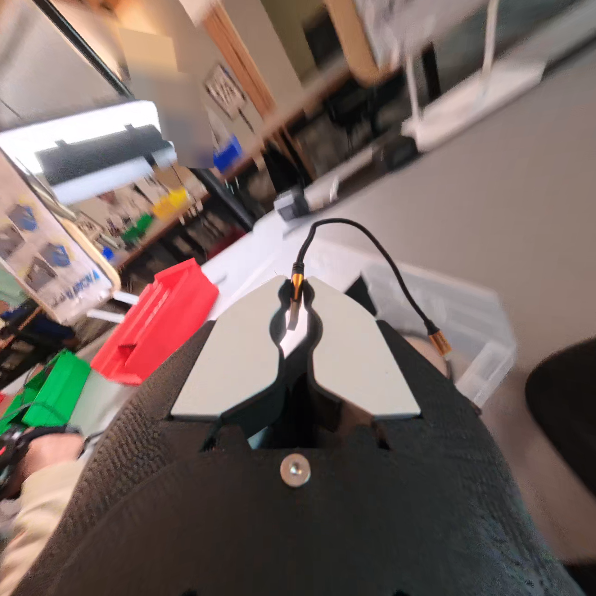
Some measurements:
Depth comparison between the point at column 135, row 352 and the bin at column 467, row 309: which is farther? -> the point at column 135, row 352
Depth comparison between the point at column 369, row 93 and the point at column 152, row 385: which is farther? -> the point at column 369, row 93
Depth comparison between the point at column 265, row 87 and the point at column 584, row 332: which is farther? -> the point at column 265, row 87
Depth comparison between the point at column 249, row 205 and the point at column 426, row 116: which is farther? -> the point at column 249, row 205
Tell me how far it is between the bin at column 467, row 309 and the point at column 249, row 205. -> approx. 2587 millimeters
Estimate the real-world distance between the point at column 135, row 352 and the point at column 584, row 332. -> approx. 636 millimeters
